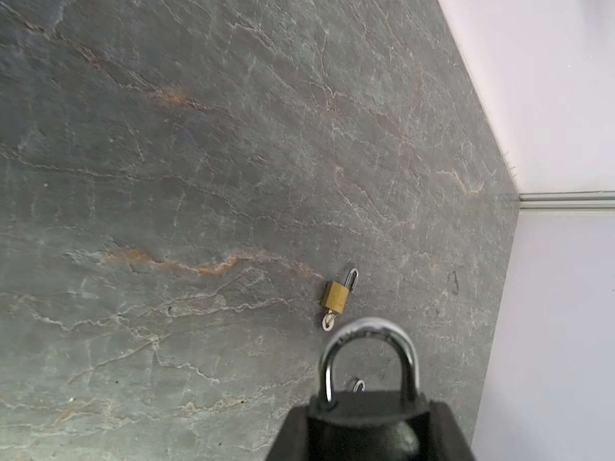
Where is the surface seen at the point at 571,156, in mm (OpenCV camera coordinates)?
(535, -141, 616)

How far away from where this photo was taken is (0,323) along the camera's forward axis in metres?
0.198

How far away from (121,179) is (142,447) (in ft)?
0.526

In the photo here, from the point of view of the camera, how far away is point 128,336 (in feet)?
0.765

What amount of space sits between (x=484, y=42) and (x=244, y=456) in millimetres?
605

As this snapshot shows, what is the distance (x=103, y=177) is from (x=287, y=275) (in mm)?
149

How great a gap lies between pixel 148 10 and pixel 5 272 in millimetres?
161

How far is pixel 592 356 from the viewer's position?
22.18 inches

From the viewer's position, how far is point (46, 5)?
0.671 feet

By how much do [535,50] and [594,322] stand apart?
0.486m

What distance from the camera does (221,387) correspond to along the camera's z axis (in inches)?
10.76

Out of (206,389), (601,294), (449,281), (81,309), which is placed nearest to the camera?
(81,309)

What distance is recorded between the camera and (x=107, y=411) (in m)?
0.227

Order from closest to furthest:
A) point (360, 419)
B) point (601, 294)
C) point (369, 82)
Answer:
point (360, 419) < point (369, 82) < point (601, 294)

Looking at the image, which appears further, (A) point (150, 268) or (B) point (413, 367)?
(A) point (150, 268)

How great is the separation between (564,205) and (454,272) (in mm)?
411

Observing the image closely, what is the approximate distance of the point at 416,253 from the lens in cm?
44.6

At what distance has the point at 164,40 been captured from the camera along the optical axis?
0.788 ft

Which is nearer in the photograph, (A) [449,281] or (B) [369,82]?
(B) [369,82]

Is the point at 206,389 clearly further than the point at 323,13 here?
No

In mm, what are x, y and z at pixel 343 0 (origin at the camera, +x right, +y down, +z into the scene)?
(38, -215, 342)

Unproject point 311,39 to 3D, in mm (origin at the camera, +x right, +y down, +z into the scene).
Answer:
(6, -164, 318)

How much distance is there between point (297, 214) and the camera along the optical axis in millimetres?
315
